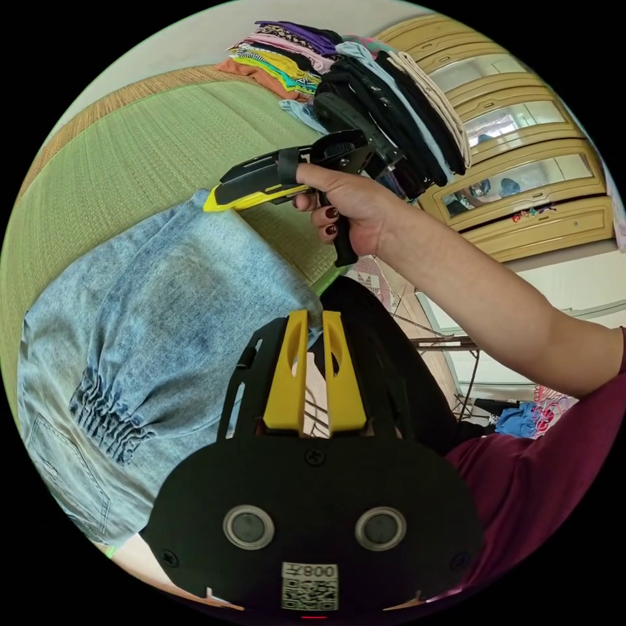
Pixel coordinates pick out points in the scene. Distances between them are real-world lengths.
1. Say how far the spot at <326, 468> is from the spot at <269, 462>.
1.8 cm
2. How far away does the spot at <210, 175> sit from the point where this was shot?
38.9 cm
3. What's the camera's distance to the spot at <397, 474>?
4.2 cm
4. Less than 3 cm from the camera: is that where the spot at <364, 453> is? Reply YES or NO.
NO
5. What distance separates the spot at <326, 468> from the camera?
4.5 cm
6. Is the spot at <263, 458> more than 3 cm from where the picture was taken? Reply YES or NO.
YES
7. Where along the depth axis is the spot at <269, 462>, counting from the camera?
4.6 cm
8. What is the distance between the camera and the spot at <300, 480>?
4.2 cm
